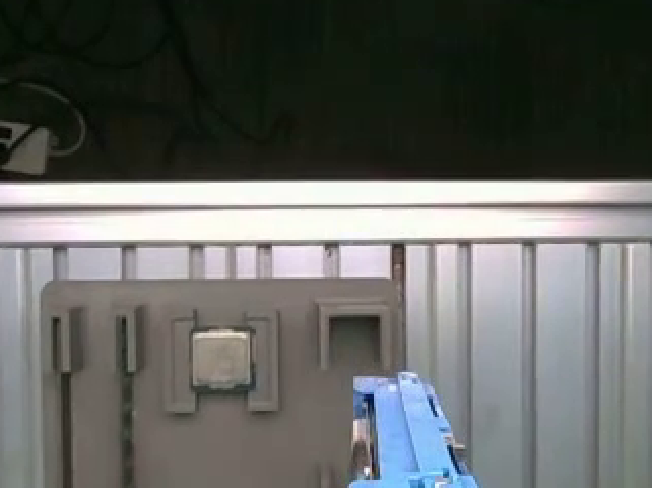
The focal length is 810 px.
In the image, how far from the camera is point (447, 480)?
0.149 metres

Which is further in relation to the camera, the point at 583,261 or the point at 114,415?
the point at 583,261

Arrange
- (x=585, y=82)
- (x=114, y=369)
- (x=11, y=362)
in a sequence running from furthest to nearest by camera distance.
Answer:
(x=585, y=82), (x=11, y=362), (x=114, y=369)

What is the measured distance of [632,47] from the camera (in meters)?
1.309

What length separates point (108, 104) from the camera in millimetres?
1296

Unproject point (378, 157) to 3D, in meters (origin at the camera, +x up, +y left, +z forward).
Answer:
(0.139, -0.087, 1.301)

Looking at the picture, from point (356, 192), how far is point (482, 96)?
2.898ft

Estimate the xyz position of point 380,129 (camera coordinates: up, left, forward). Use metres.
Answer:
(0.185, -0.090, 1.300)

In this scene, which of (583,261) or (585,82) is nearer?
(583,261)

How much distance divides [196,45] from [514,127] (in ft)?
1.738

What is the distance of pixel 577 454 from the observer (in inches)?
19.00

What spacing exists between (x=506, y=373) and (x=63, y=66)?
3.383 ft

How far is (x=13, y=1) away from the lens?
1295 mm

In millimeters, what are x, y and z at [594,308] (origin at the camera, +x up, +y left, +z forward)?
(-39, -164, 483)

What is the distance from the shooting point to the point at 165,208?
0.478 m

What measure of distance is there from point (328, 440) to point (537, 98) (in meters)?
0.973

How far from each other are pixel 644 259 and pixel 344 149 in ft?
2.788

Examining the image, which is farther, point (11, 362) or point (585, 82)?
point (585, 82)

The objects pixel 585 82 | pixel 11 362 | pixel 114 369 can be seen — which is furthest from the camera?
pixel 585 82

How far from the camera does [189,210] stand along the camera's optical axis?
478 mm

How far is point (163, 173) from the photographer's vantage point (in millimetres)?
1297

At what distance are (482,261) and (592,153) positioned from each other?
36.06 inches

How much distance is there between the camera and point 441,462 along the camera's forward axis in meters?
0.160
